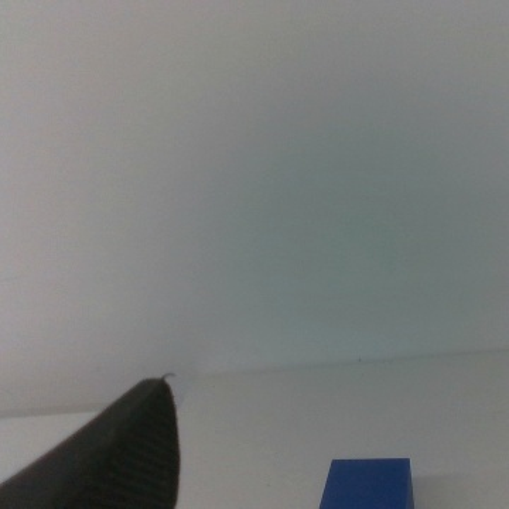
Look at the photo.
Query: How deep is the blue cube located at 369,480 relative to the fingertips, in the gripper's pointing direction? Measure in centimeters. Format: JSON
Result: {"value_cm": 21.2}
